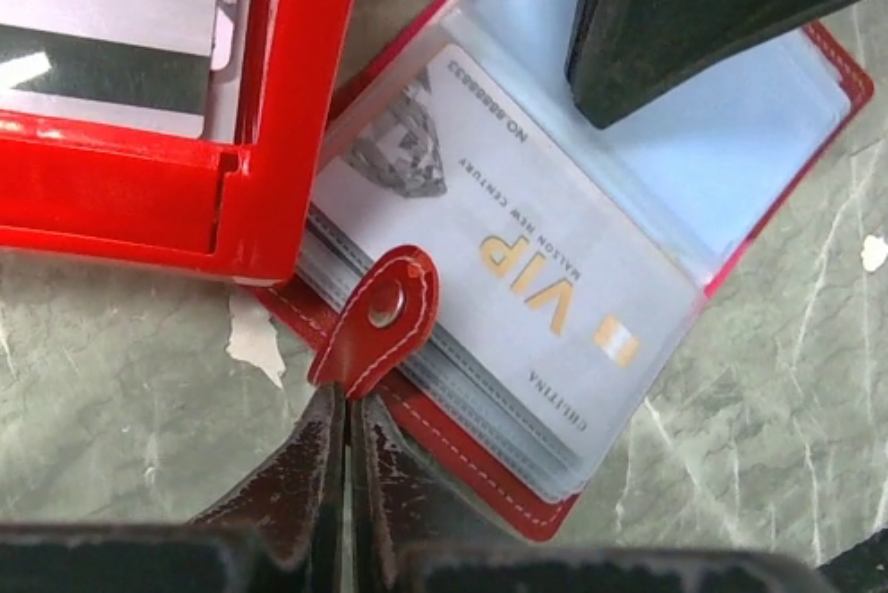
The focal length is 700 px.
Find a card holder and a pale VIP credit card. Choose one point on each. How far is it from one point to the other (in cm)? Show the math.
Card holder: at (580, 244), depth ≈ 16.2 cm
Pale VIP credit card: at (564, 312), depth ≈ 15.8 cm
Gap in the image plane ≈ 1.6 cm
Depth gap = 16.2 - 15.8 = 0.4 cm
Straight-line distance = sqrt(gap in the image plane^2 + depth gap^2) = sqrt(1.6^2 + 0.4^2) = 1.6 cm
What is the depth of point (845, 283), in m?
0.196
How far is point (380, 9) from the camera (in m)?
0.172
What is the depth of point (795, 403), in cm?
19.1
